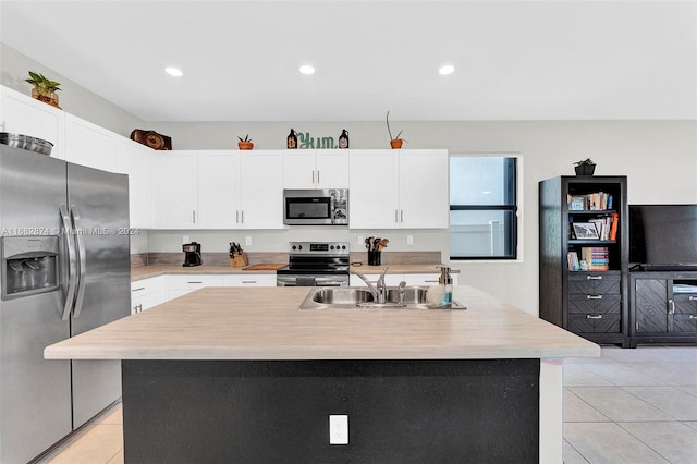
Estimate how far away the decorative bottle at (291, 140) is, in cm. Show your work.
Edges: (292, 128), (292, 149)
Real span: about 24.1 cm
Span in pixels = 149 - 128 = 21 px
Focal length: about 350 px
Distance = focal length * real span / span in pixels = 350 * 24.1 / 21 = 401.7 cm
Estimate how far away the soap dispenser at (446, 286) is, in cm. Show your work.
Edges: (445, 265), (445, 307)
Real span: about 20.3 cm
Span in pixels = 307 - 265 = 42 px
Distance = focal length * real span / span in pixels = 350 * 20.3 / 42 = 169.2 cm
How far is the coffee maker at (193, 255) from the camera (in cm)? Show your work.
Edges: (191, 241), (191, 266)
Real span: about 28.9 cm
Span in pixels = 266 - 241 = 25 px
Distance = focal length * real span / span in pixels = 350 * 28.9 / 25 = 404.6 cm
